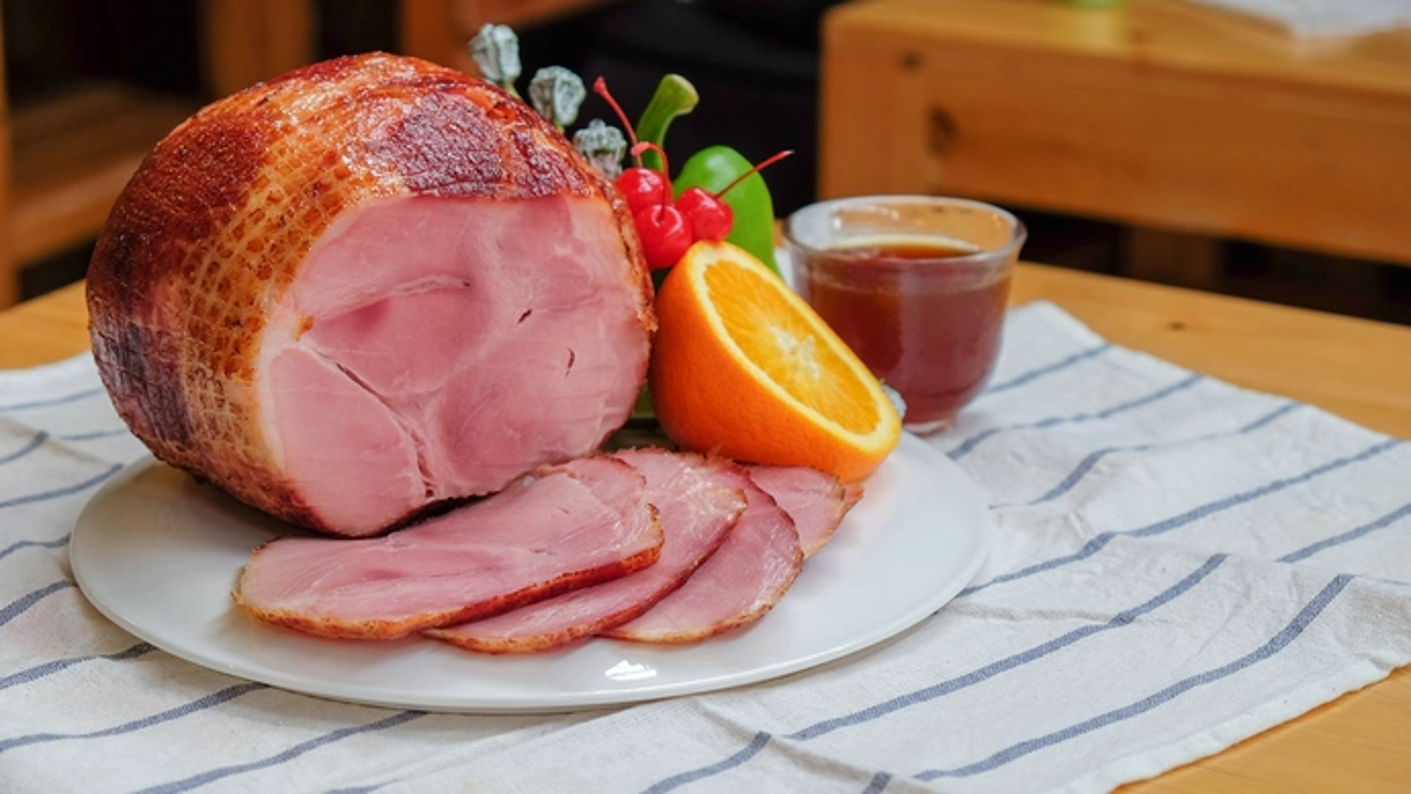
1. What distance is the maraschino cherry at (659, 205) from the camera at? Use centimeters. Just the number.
79.7
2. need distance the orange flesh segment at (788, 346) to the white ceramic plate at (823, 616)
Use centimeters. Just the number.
11.4
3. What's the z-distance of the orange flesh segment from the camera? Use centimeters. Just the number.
79.2
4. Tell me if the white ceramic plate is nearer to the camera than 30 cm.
No.
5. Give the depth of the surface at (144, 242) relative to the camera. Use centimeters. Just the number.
72.2
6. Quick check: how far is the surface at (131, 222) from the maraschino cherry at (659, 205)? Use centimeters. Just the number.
15.8
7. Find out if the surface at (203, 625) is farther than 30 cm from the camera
Yes.
